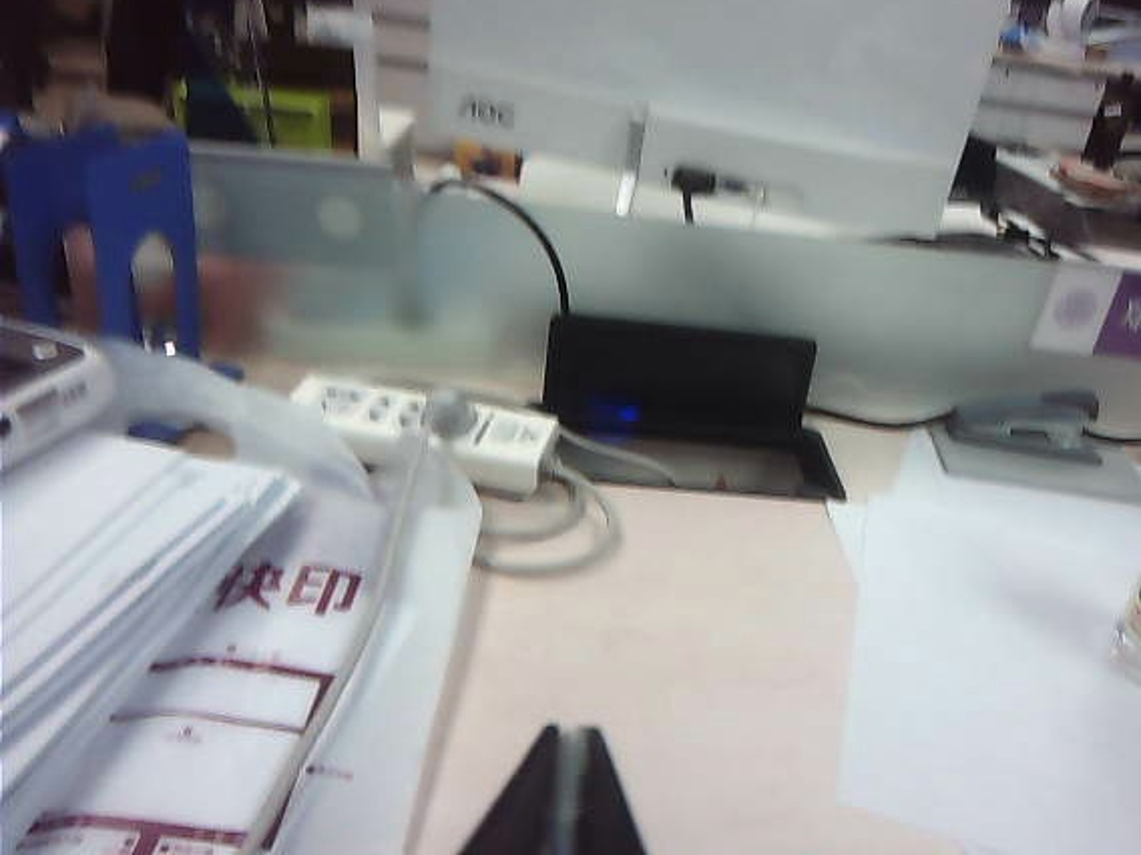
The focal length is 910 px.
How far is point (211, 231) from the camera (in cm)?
73.0
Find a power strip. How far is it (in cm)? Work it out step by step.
Position in the image: (497, 444)
Edge pixels: (299, 405), (545, 456)
Size in pixels = √((545 − 299)² + (456 − 405)²) = 251 px
Physical size ≈ 17.4 cm
Depth = focal length × physical size / size in pixels = 910 × 17.4 / 251 = 63.1 cm
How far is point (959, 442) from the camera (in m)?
0.818
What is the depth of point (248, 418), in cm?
60.8
